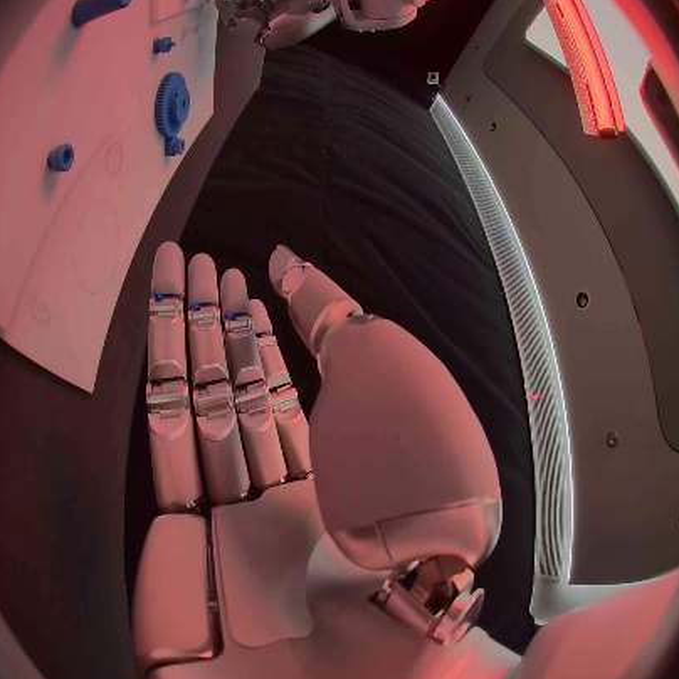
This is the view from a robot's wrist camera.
[request] Report the point-to-point distance between point (138, 303) and point (451, 325). In centimetres, please.
[reply] 116.2 centimetres
[request] Find the distance between point (417, 175) and point (377, 246). In centimetres, please.
[reply] 83.6 centimetres
[request] What's farther from the viewpoint: point (345, 142) or point (417, 175)?
[reply] point (417, 175)
[request] What distance is point (138, 303) from the camera at? In centimetres, please.
[reply] 21.2 centimetres
[request] Of point (377, 246) and point (478, 254), which is a longer way from the camera?
[reply] point (478, 254)
[request] How far is point (451, 325) from me, looking through this camera? In centimetres, please.
[reply] 104.7 centimetres
[request] Point (478, 254) to point (345, 142), how far? In centimetres, please.
[reply] 116.9 centimetres
